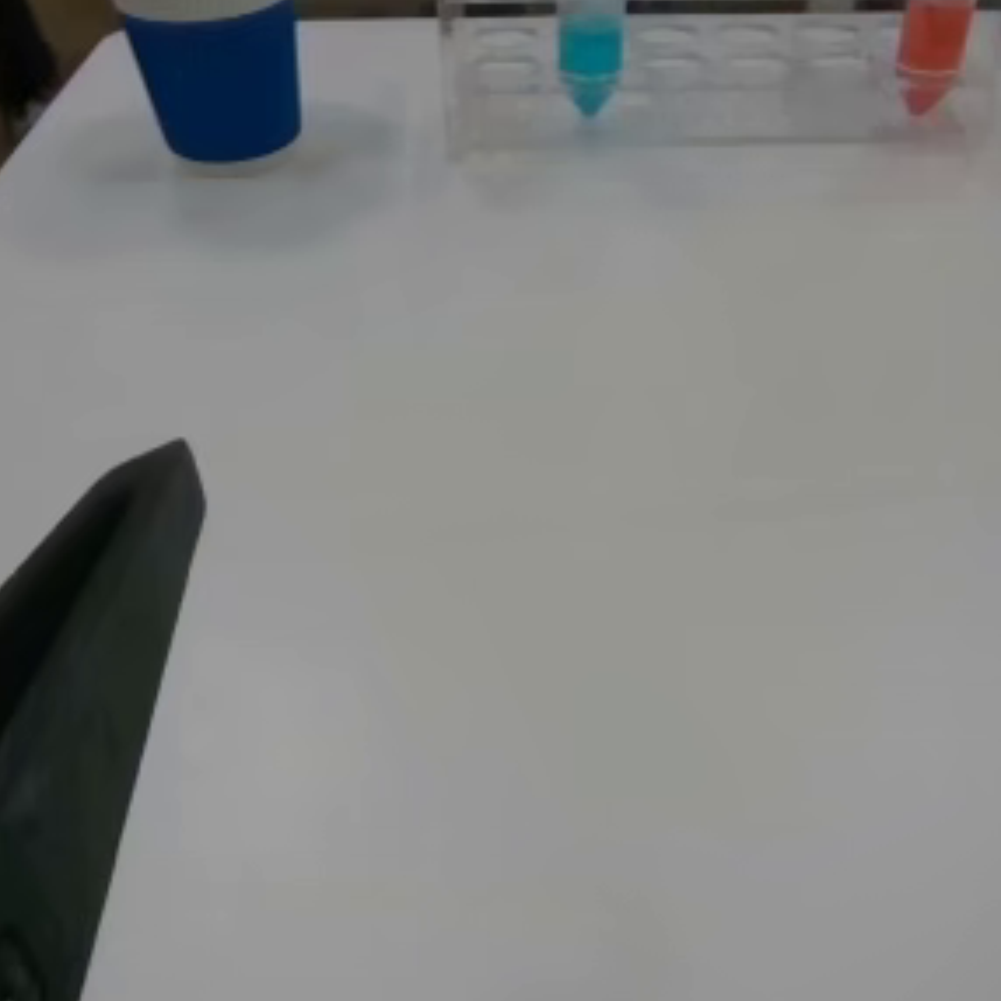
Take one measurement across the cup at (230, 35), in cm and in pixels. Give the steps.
Actual size: about 6.5 cm
Edge pixels: (131, 40), (295, 33)
Size in the image = sqrt((295 - 131)^2 + (40 - 33)^2) = 164 px
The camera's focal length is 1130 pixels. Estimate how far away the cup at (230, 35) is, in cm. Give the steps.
Depth = focal length * actual size / size in the image = 1130 * 6.5 / 164 = 44.8 cm
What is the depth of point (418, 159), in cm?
49.9
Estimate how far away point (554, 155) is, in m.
0.50
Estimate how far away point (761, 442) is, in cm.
35.5
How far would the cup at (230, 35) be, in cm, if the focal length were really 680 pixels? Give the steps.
Depth = focal length * actual size / size in the image = 680 * 6.5 / 164 = 27.0 cm
